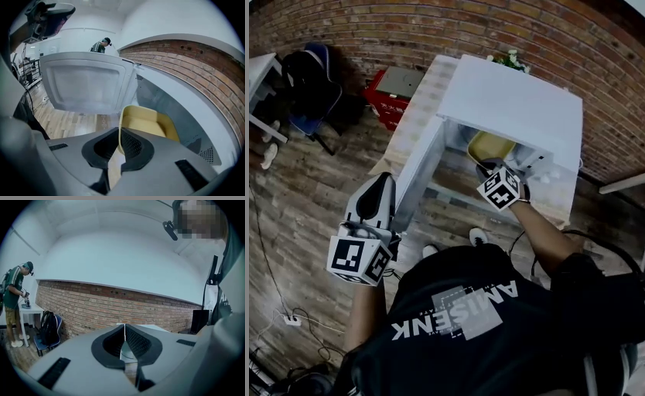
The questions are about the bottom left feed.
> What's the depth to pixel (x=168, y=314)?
35.7 inches
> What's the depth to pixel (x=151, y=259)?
34.8 inches
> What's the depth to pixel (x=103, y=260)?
30.5 inches
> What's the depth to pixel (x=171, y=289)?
33.3 inches
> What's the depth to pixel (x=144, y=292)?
32.1 inches
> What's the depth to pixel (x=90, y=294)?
32.2 inches
